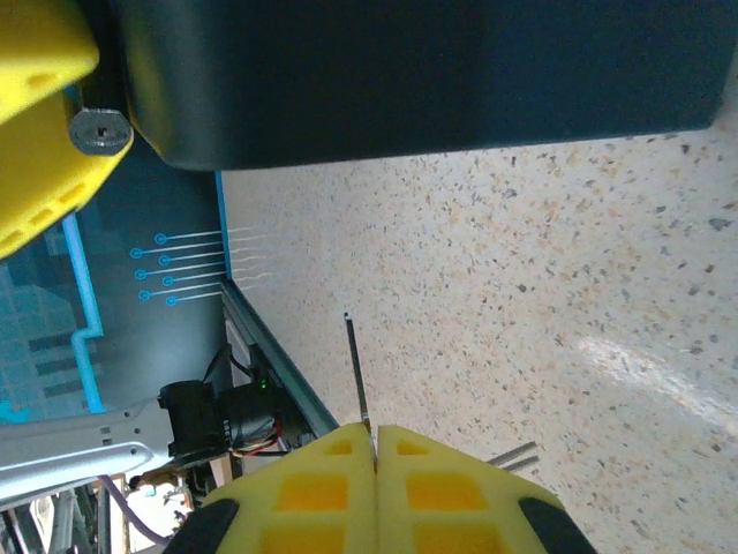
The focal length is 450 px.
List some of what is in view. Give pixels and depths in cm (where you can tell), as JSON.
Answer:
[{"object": "tin", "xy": [438, 69], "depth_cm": 6.9}, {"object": "key", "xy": [355, 369]}]

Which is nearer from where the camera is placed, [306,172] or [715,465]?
[715,465]

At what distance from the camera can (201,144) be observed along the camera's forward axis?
67 millimetres

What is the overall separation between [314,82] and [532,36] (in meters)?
0.037

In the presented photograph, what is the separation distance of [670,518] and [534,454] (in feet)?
0.175

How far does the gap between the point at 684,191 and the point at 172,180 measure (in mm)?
725

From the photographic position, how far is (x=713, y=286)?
11.6cm

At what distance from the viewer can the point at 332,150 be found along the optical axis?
69 millimetres

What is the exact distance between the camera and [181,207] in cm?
73.1

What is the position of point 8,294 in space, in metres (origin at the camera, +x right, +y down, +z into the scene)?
(-0.530, 0.019, 0.654)

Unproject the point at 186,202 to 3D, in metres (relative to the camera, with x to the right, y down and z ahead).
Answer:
(-0.300, -0.129, 0.731)

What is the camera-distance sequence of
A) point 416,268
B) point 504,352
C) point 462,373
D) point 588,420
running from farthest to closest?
point 416,268
point 462,373
point 504,352
point 588,420

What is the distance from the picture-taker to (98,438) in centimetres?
39.5

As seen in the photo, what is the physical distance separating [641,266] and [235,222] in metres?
0.554

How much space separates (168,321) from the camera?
781 millimetres

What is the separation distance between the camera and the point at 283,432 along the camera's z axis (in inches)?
20.66

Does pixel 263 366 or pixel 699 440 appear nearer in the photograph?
pixel 699 440

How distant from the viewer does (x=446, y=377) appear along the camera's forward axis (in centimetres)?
23.2
